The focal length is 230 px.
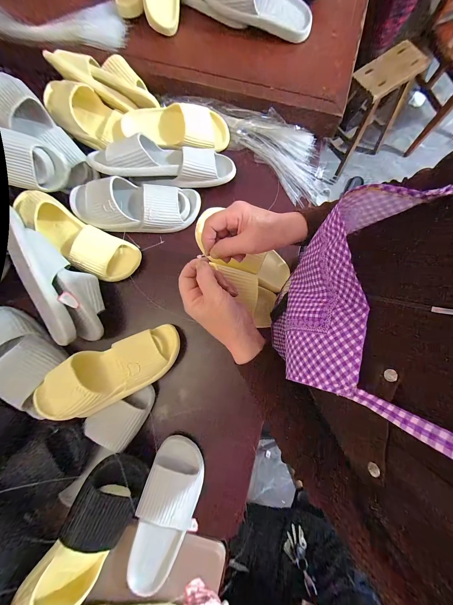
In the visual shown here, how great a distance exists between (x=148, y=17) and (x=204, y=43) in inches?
5.21

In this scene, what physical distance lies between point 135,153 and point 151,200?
0.094m

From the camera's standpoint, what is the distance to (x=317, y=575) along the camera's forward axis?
2.060 feet

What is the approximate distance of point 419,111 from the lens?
4.637 ft

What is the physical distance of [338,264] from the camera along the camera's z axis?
0.207 metres

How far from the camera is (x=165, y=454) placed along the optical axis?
48.4 centimetres

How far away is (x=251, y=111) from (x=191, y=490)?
2.823 ft

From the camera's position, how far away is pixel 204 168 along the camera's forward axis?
52.2cm

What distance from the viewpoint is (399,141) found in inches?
51.60

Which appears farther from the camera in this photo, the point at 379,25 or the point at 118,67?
the point at 379,25

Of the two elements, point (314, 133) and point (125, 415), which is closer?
point (125, 415)

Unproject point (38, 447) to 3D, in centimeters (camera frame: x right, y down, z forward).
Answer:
(-34.9, 26.9, 46.4)

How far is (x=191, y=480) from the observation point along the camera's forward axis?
1.560 ft

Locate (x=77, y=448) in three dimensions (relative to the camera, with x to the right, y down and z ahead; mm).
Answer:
(-295, 289, 490)

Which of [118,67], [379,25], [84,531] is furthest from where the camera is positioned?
[379,25]

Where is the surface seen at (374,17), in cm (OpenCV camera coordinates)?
(57.7, -110.5, 78.3)

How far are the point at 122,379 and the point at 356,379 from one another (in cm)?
43.0

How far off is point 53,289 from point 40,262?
59mm

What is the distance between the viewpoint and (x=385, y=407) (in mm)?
153

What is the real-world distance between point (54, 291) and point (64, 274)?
3.7 cm

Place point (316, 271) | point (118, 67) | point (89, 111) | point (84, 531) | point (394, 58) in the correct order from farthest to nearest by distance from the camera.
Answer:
point (394, 58) → point (89, 111) → point (118, 67) → point (84, 531) → point (316, 271)

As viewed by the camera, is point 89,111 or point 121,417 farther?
point 89,111

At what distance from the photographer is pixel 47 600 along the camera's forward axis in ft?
1.356
